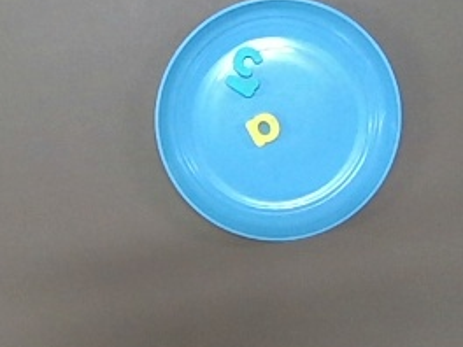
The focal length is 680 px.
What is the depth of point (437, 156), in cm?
57.0
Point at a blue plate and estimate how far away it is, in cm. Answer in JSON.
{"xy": [277, 109], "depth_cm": 56.5}
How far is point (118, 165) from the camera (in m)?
0.58
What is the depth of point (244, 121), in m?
0.57
